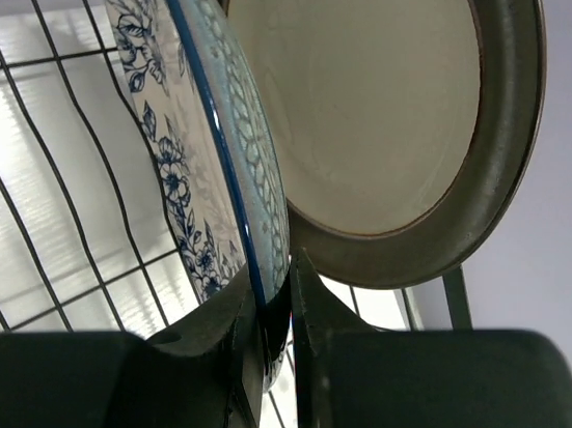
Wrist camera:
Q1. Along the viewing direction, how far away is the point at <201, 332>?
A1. The camera is 3.1 in from the point at <201, 332>.

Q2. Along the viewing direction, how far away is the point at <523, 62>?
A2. The camera is 5.3 in from the point at <523, 62>.

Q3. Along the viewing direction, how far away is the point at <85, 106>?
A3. The camera is 10.4 in from the point at <85, 106>.

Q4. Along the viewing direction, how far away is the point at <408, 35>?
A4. The camera is 6.5 in from the point at <408, 35>.

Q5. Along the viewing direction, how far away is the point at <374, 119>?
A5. The camera is 7.8 in from the point at <374, 119>.

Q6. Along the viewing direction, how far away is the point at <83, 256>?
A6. The camera is 10.5 in from the point at <83, 256>.

